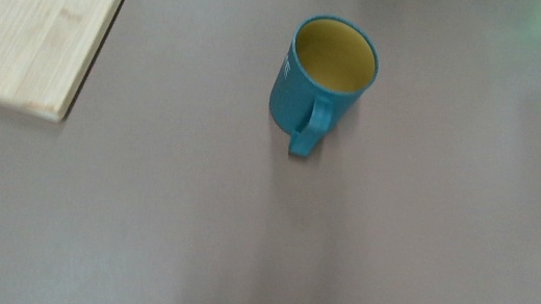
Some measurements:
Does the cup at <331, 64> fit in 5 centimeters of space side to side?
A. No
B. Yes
A. No
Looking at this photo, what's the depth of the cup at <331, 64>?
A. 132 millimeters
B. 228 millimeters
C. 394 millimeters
C. 394 millimeters
